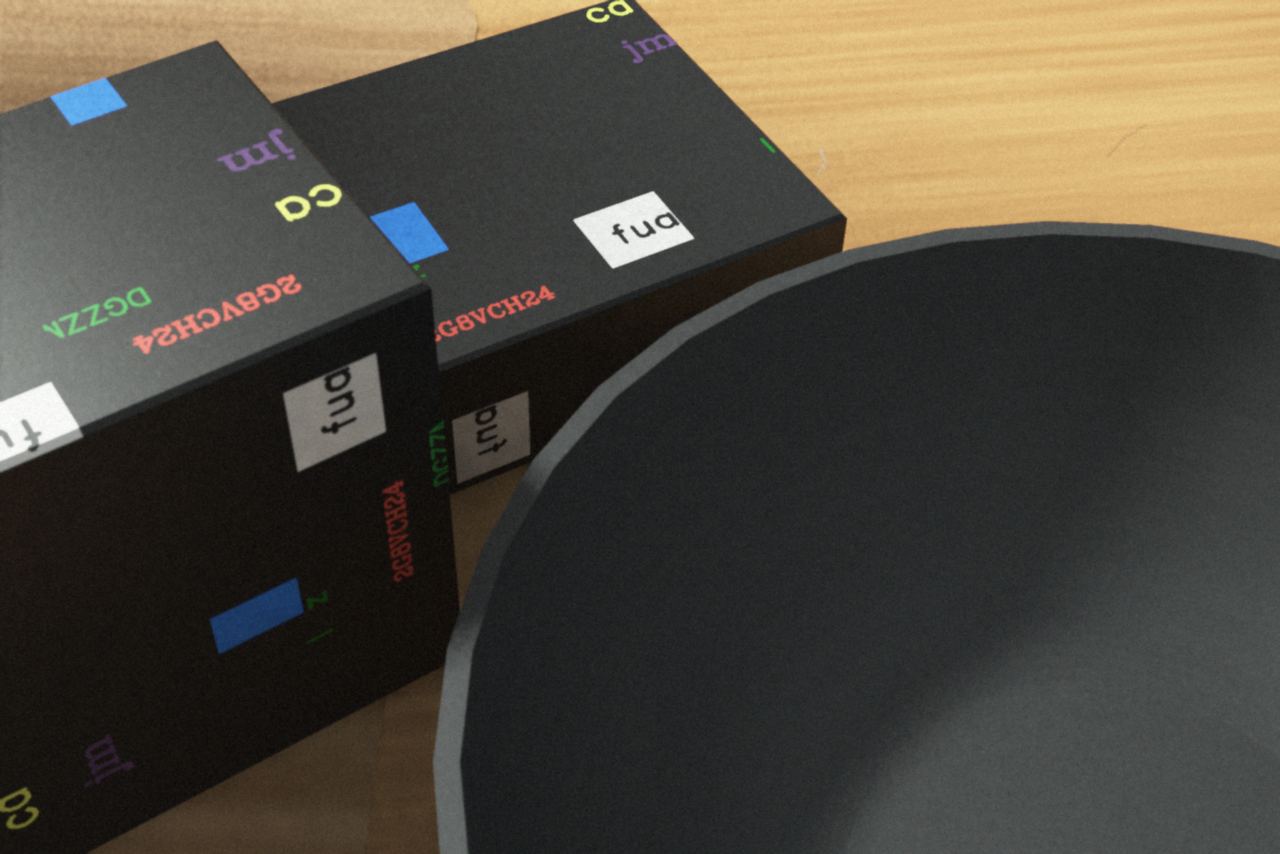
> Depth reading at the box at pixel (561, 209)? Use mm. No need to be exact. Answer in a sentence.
Seen from the camera, the box at pixel (561, 209) lies at a depth of 290 mm.
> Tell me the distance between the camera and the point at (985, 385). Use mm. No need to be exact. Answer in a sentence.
Seen from the camera, the point at (985, 385) lies at a depth of 266 mm.
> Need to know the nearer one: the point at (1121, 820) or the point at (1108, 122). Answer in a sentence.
In this photo, of the point at (1121, 820) and the point at (1108, 122), the one closer to the camera is the point at (1121, 820).
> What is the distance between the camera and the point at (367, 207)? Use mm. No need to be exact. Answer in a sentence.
Along the camera's viewing axis, the point at (367, 207) is 289 mm out.
